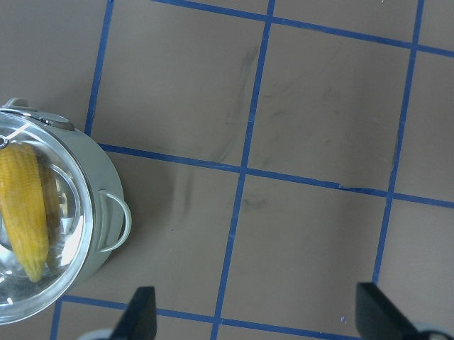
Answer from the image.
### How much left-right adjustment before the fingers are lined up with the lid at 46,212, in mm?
Left 252 mm.

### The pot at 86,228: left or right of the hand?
Left.

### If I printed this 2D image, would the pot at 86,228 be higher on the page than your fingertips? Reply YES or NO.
YES.

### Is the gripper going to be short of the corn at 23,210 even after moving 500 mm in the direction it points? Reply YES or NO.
NO.

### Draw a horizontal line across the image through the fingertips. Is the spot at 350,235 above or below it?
Above.

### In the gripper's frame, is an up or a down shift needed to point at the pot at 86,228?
Down.

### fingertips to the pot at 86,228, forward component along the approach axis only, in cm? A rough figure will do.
21 cm.

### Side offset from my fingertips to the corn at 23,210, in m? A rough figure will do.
Left 0.27 m.

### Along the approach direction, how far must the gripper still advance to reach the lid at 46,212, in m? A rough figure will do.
0.27 m.

